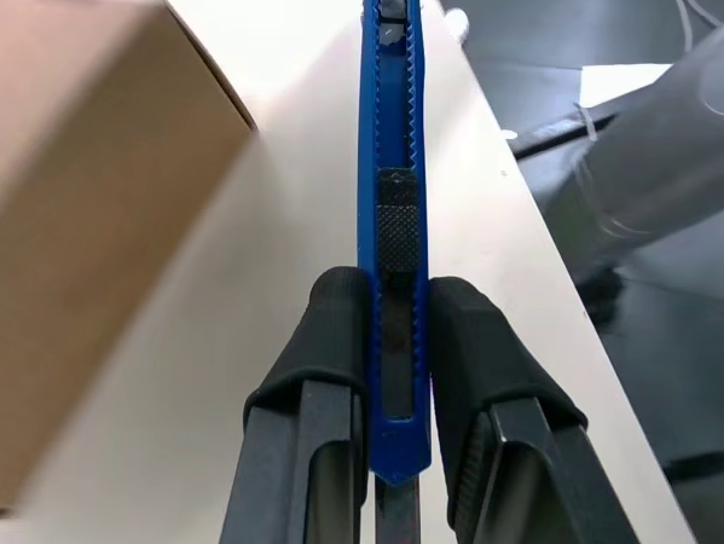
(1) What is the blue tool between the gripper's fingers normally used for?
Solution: Cutting materials such as paper or tape.
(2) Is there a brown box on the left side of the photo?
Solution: Yes, there is a brown box on the left side.
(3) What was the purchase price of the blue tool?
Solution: Cannot be determined from the photo.
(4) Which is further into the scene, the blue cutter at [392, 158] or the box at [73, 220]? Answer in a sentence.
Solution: Comparing the blue cutter at [392, 158] with the box at [73, 220], the object at greater depth is the box.
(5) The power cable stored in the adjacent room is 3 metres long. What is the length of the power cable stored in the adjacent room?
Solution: The power cable is 3 metres long.
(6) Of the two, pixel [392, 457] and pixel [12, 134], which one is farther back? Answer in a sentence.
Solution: Between pixel [12, 134] and pixel [392, 457], the one that lies farther from the camera is pixel [12, 134].
